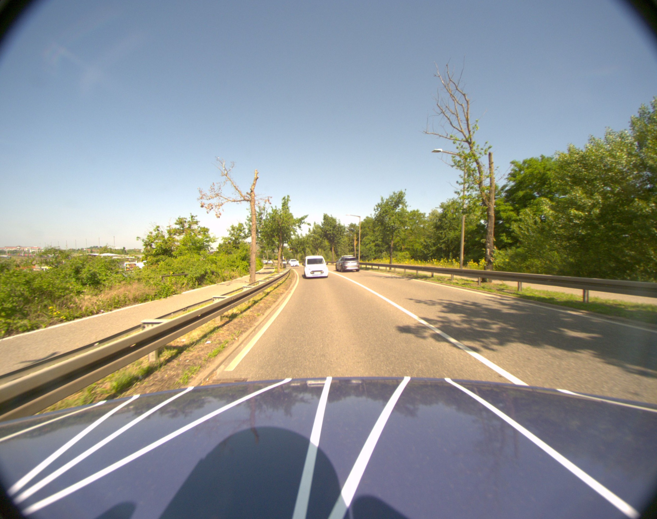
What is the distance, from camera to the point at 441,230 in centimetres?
3463

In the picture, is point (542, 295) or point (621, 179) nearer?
point (542, 295)

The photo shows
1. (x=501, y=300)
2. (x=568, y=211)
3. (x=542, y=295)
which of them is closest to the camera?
(x=501, y=300)

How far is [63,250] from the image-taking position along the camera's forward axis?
7337 mm

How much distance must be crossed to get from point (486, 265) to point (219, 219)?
12005 millimetres

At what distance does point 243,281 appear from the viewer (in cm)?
1593

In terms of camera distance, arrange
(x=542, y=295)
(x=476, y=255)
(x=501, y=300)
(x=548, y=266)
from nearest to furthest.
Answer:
(x=501, y=300), (x=542, y=295), (x=548, y=266), (x=476, y=255)

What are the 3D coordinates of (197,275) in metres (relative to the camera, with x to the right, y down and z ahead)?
(-6.58, 0.66, 11.47)

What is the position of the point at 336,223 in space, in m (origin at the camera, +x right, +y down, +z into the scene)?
(1.19, -7.30, 43.55)

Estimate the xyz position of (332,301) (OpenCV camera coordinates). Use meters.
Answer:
(0.12, 1.51, 8.92)

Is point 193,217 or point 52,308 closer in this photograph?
point 52,308

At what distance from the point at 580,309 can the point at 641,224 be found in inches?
241

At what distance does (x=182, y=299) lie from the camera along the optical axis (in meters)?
8.87

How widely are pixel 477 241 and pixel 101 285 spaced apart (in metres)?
31.3

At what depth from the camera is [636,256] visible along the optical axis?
386 inches

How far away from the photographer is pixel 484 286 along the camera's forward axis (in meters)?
10.5

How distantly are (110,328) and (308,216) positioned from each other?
85.1 ft

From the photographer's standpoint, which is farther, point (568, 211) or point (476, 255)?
point (476, 255)

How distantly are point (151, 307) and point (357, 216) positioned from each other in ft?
119

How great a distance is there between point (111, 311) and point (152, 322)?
180cm

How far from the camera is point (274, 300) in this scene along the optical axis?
8719mm

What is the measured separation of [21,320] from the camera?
4.70 metres

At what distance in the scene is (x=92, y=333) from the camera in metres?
4.95
